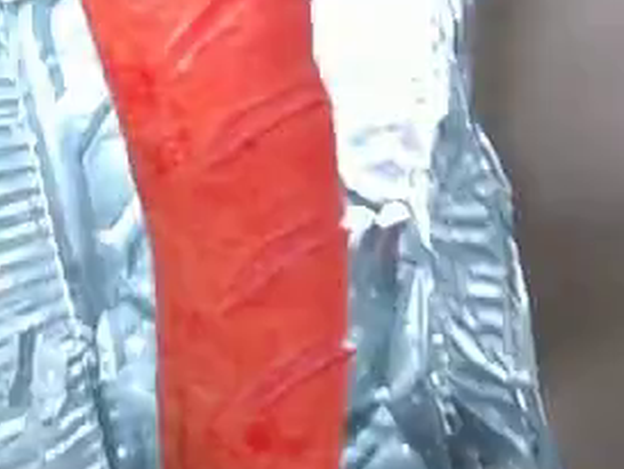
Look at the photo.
Prompt: Estimate the distance from the camera to pixel (60, 406).
(A) 0.39 meters (B) 0.24 meters (C) 0.15 meters
Response: (B) 0.24 meters

Prompt: I'd like to know which is nearer the camera: pixel (430, 467) or the red-orange sausage located at (218, 207).
(A) the red-orange sausage located at (218, 207) (B) pixel (430, 467)
Response: (A) the red-orange sausage located at (218, 207)

Prompt: Find the depth of pixel (339, 88).
(A) 0.38 meters (B) 0.07 meters (C) 0.22 meters (D) 0.13 meters
Response: (C) 0.22 meters

Prompt: Does pixel (435, 67) lie beyond 0.5 meters of the camera?
(A) Yes (B) No
Response: (B) No

Prompt: How far is it from pixel (330, 326) over to the red-orange sausage located at (218, 207)?
(A) 0.02 meters (B) 0.01 meters
Response: (A) 0.02 meters

